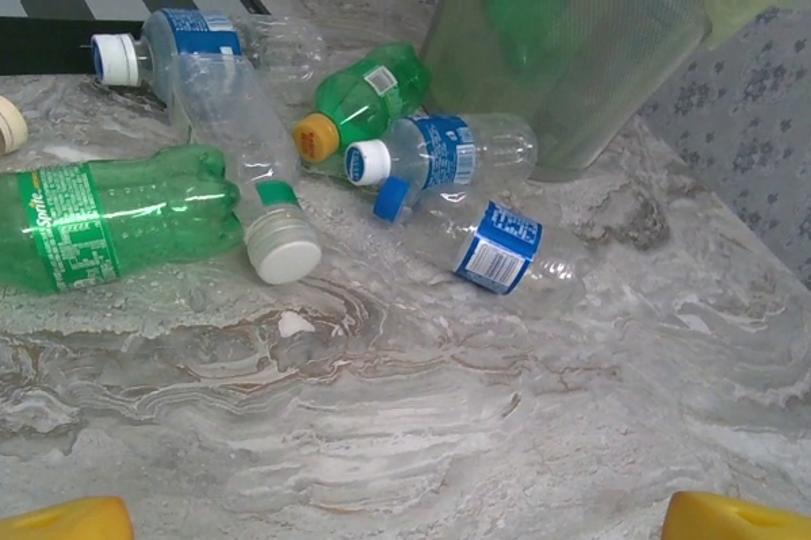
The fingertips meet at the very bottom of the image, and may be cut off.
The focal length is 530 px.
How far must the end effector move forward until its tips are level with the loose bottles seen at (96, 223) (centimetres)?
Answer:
17.6
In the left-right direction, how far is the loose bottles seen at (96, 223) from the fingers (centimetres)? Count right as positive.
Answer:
-14.1
